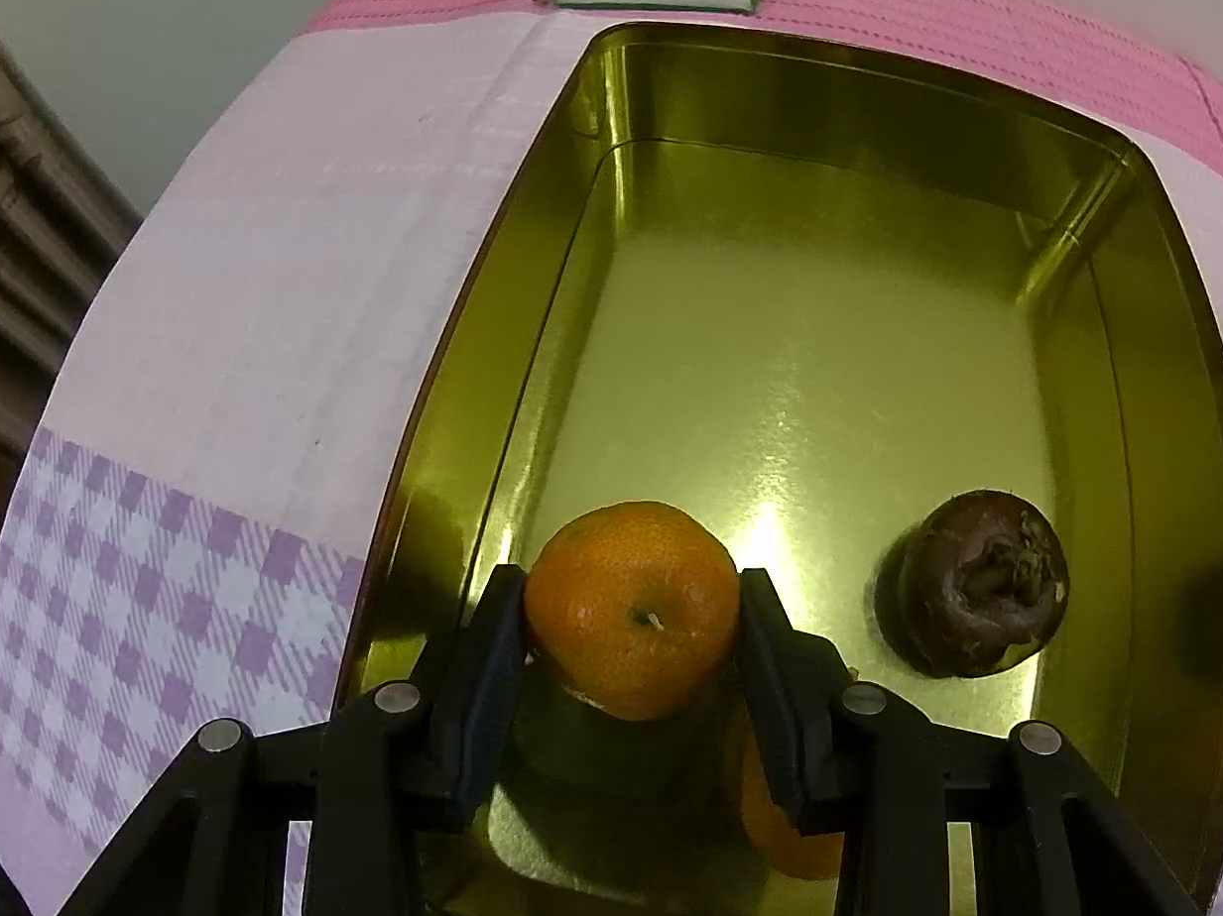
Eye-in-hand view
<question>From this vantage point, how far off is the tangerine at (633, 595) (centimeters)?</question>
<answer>9.8 cm</answer>
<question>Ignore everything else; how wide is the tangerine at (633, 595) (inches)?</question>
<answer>1.5 in</answer>
